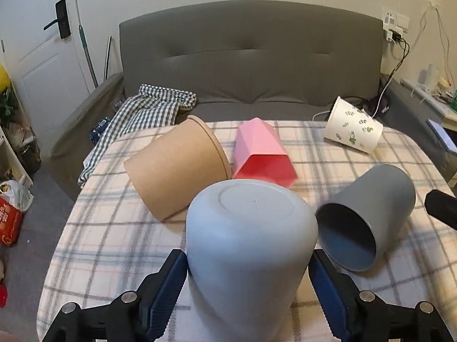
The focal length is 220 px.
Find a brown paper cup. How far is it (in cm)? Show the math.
Pixel: (186, 160)
Opposite edges: (137, 193), (218, 141)
Apparent size = sqrt((218 - 137)**2 + (193 - 141)**2) = 96 px
Real size ~ 8.7 cm
Depth = focal length * real size / apparent size = 220 * 8.7 / 96 = 19.9 cm
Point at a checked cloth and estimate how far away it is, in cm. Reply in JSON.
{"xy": [112, 242], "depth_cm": 20.9}
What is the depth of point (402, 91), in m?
0.671
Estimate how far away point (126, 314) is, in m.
0.062
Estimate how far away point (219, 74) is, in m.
0.792
